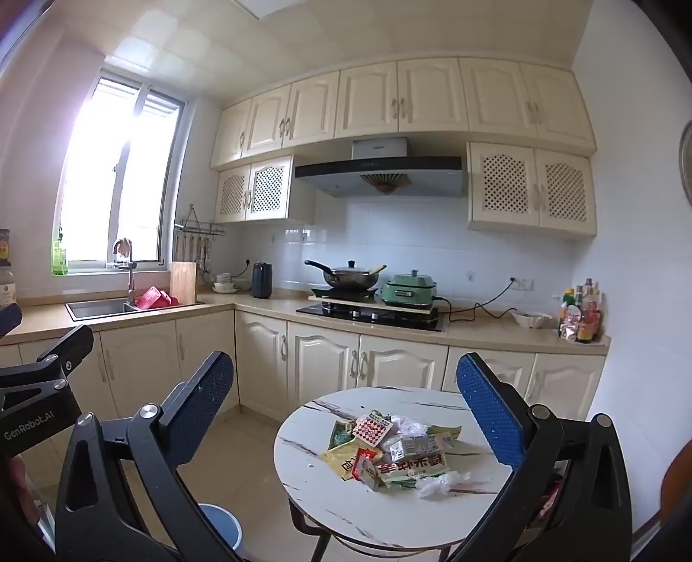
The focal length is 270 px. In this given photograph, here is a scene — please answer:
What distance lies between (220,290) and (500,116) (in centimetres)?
197.4

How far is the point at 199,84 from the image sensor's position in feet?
4.558

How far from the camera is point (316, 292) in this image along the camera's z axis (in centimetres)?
136.5

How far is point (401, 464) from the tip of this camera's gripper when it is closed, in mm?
398

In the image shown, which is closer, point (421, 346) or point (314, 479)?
point (314, 479)

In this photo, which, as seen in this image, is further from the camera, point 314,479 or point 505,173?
point 505,173

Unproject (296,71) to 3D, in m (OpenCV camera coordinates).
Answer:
(-0.317, -1.414, 1.394)

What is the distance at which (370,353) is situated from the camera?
1141 millimetres

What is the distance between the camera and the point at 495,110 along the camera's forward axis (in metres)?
0.973

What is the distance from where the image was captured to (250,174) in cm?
170.9

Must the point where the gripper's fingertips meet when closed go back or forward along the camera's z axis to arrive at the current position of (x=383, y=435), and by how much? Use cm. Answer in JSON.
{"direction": "forward", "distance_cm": 32.0}

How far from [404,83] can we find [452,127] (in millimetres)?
398

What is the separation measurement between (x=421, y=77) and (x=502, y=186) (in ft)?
2.431

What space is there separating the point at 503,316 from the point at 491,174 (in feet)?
2.636

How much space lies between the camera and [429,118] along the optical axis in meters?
1.113

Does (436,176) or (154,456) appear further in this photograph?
(436,176)

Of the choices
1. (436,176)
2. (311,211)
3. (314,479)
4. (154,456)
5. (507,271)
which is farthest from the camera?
(311,211)

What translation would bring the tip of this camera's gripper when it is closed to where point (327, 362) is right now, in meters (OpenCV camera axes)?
(-0.075, 0.354, 1.096)

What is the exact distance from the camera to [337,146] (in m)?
1.408

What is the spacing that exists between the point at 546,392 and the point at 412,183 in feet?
3.979

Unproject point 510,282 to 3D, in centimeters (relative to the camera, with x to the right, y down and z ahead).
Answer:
(98.0, 1.6, 135.2)

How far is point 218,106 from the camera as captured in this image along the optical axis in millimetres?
1689

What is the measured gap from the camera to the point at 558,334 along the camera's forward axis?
0.958m

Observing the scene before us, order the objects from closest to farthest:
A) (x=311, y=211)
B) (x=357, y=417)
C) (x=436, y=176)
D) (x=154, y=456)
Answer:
(x=154, y=456)
(x=357, y=417)
(x=436, y=176)
(x=311, y=211)

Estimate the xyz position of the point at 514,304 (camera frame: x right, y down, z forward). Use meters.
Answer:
(1.005, 0.148, 1.338)

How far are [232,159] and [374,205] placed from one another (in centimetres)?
105.4

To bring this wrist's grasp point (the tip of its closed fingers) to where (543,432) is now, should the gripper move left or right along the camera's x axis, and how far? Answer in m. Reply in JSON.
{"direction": "right", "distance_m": 0.063}
